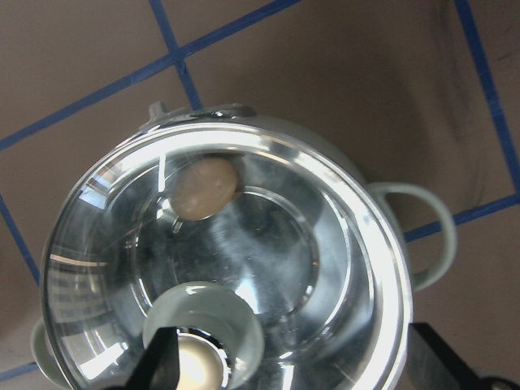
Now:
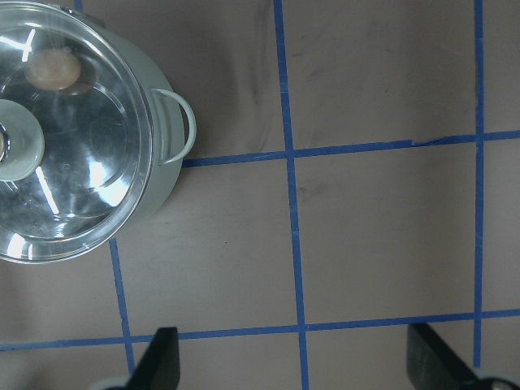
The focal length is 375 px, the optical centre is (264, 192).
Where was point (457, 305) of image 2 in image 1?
out of view
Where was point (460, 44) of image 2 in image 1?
out of view
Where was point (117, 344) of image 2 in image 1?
out of view
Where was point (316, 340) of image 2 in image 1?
out of view
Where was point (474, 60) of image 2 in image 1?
out of view
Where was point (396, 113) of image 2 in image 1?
out of view
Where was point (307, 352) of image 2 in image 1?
out of view
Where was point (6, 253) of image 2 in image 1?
out of view
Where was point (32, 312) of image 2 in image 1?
out of view
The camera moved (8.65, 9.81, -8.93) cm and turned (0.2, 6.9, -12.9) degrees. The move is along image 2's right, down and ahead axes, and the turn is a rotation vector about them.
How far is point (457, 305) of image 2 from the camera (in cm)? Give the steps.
Match in image 1: out of view, so can't triangulate
Depth by eye ≈ 50.3 cm
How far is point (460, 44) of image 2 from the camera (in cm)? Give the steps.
Match in image 1: out of view, so can't triangulate
Depth by eye ≈ 44.8 cm
